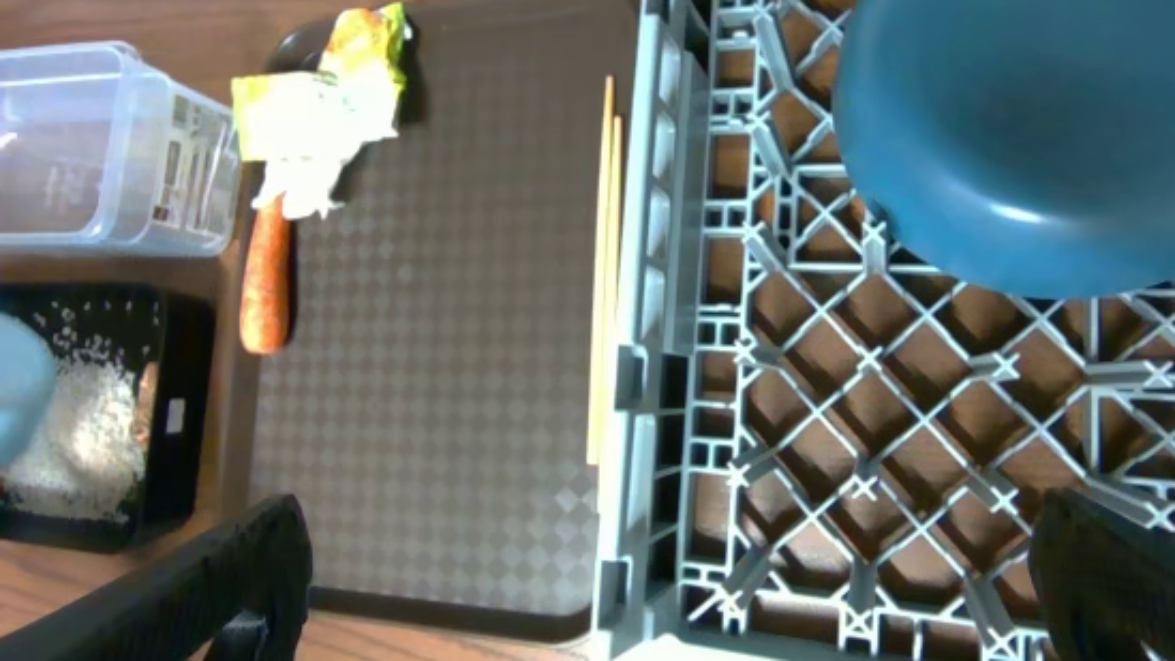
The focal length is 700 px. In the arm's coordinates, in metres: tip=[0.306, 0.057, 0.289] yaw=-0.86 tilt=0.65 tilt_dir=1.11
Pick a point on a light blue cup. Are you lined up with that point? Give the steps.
Light blue cup: at (1096, 67)
Spot straight below the gripper: (835, 450)
Error right in the image ≈ 0.109 m
Error up in the image ≈ 0.149 m
Image right, in the arm's axes = (cos(yaw), sin(yaw)) = (cos(-0.86), sin(-0.86)) = (0.652, -0.758)
Image up, in the arm's axes = (-sin(yaw), cos(yaw)) = (0.758, 0.652)
Move = error right · image right + error up · image up = 0.109 · (0.652, -0.758) + 0.149 · (0.758, 0.652) = (0.184, 0.015) m
New position = tip + move = (0.306, 0.057) + (0.184, 0.015) = (0.490, 0.072) m
Length of the move = √(0.184² + 0.015²) = 0.185 m
Lined up (within 0.02 m)? 0.185 ≥ 0.02, so no
